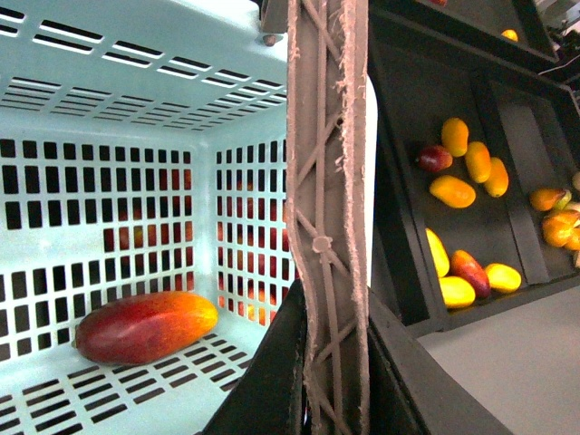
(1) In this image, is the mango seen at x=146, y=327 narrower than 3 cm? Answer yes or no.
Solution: No.
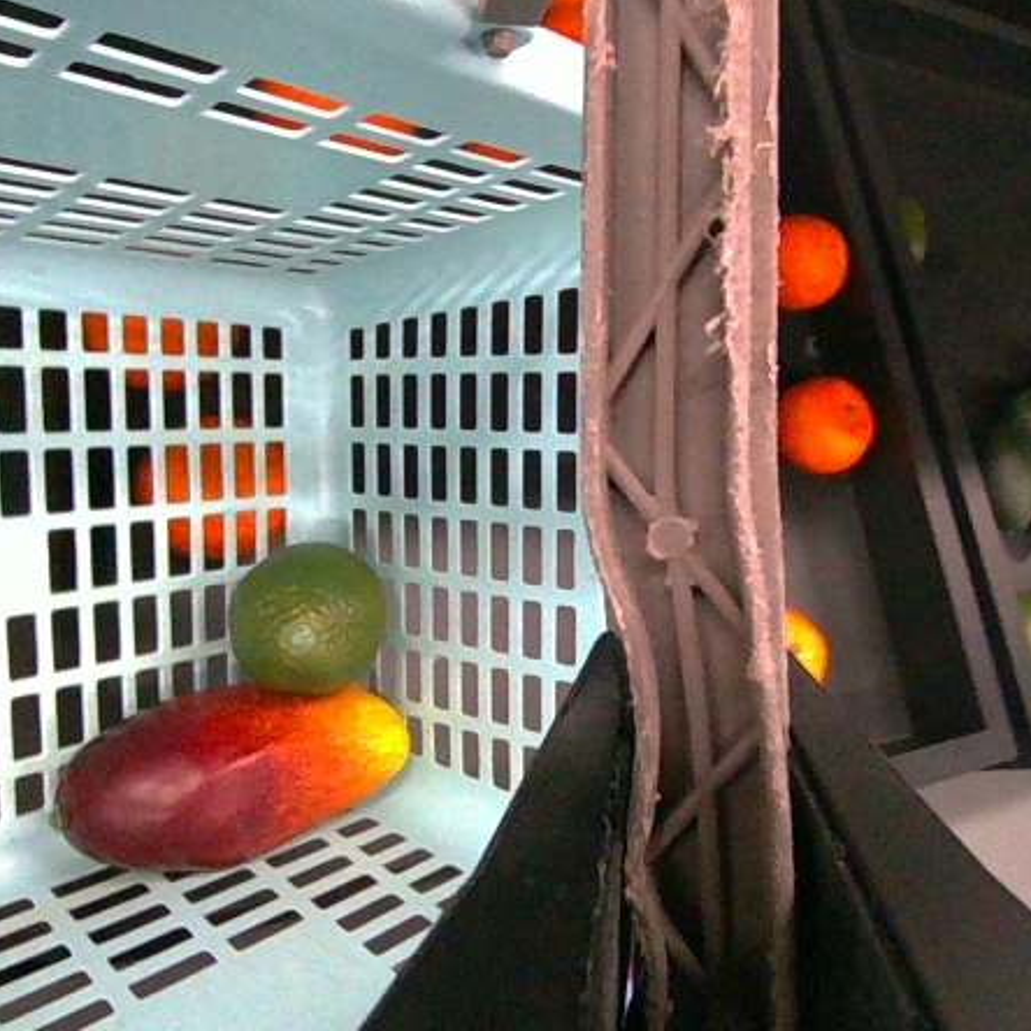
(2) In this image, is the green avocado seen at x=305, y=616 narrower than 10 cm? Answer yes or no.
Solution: Yes.
